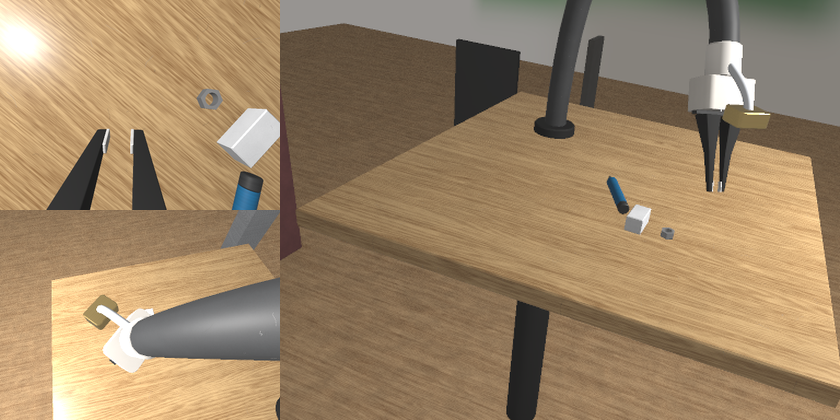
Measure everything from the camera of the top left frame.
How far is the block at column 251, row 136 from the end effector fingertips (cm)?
Estimated at 12.1 cm.

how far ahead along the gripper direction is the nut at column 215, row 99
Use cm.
Still 6.6 cm.

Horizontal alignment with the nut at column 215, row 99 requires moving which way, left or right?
I'm going with right.

